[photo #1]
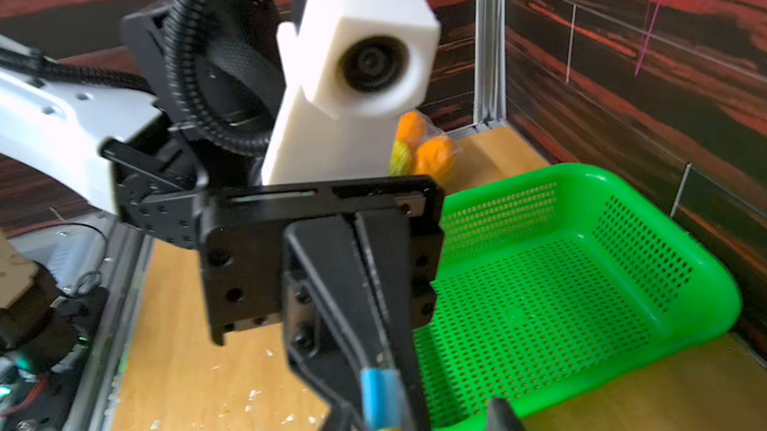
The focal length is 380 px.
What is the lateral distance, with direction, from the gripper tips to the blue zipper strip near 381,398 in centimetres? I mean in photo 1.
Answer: 0.8 left
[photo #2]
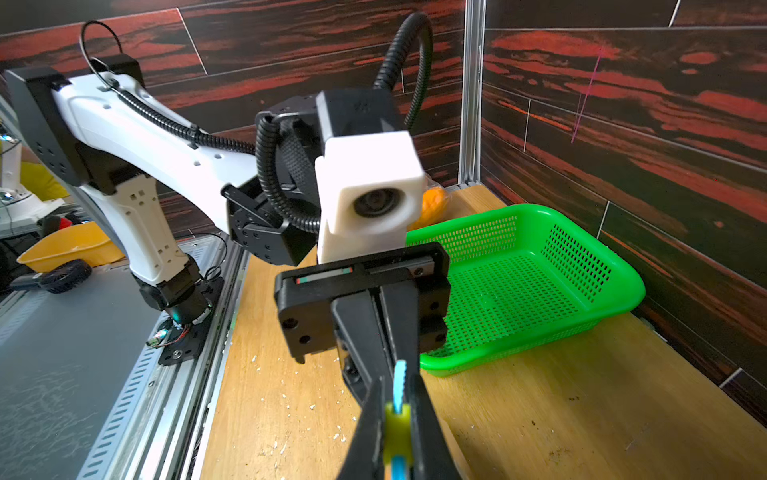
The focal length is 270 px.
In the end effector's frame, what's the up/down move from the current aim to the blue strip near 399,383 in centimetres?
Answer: 0.7 up
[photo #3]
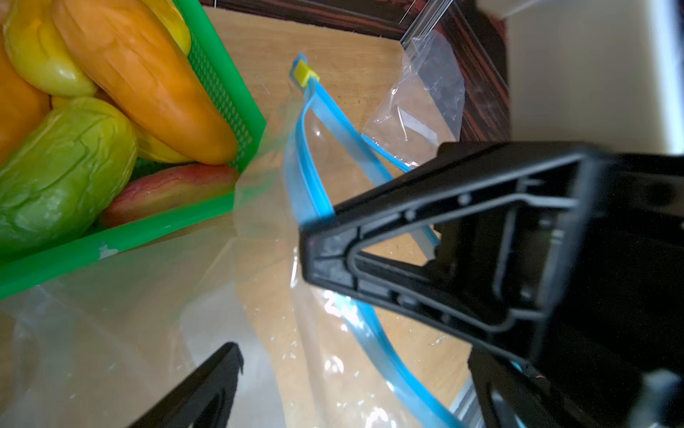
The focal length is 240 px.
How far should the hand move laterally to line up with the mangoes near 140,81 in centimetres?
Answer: 16.1 left
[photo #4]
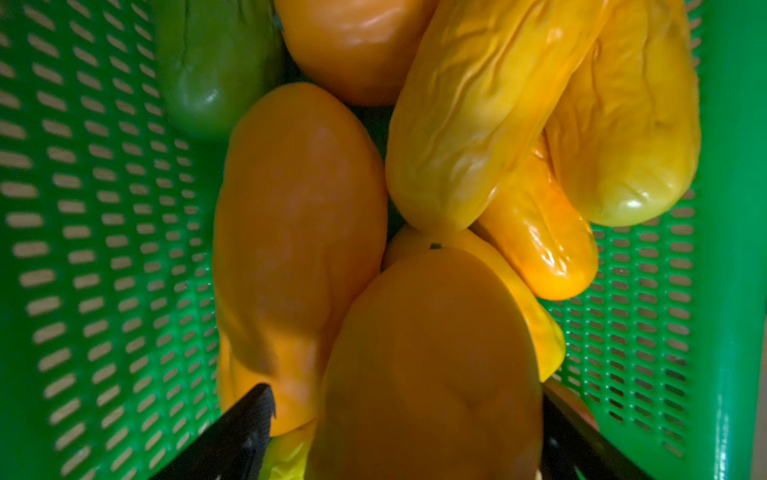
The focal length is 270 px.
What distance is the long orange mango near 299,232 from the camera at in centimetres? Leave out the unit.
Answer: 9.5
